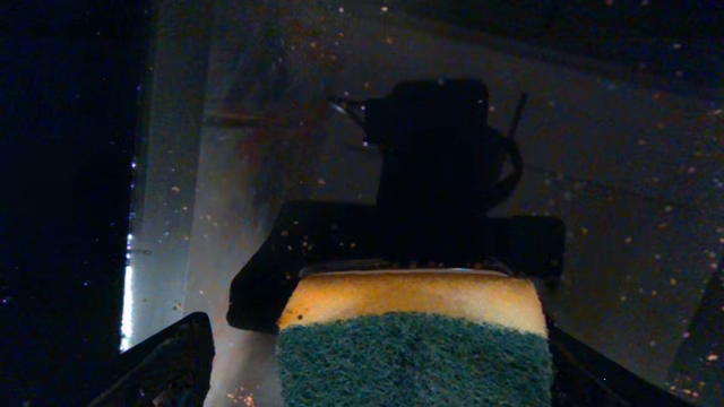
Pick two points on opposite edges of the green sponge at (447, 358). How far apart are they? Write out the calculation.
True size ≈ 5.3 cm
Endpoints: (277, 358), (551, 358)
Size in pixels = 551 − 277 = 274 px
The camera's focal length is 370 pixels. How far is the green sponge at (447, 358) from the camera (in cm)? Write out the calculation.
Depth = focal length × true size / size in pixels = 370 × 5.3 / 274 = 7.2 cm
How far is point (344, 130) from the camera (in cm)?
9.1
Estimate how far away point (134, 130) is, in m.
0.10
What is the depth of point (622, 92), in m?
0.08
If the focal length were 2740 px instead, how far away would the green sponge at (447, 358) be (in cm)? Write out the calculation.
Depth = focal length × true size / size in pixels = 2740 × 5.3 / 274 = 53.0 cm
